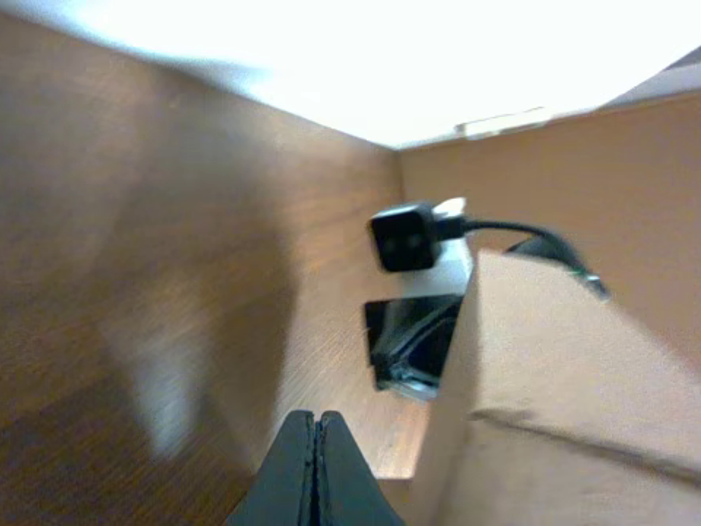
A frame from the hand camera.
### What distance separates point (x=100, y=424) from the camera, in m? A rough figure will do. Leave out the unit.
0.19

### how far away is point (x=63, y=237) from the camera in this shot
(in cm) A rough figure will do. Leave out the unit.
18

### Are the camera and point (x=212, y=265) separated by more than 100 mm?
yep

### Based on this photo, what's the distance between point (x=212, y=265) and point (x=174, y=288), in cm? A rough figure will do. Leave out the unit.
4

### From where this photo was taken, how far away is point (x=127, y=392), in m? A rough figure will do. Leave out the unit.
0.20

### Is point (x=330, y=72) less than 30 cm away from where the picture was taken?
nope

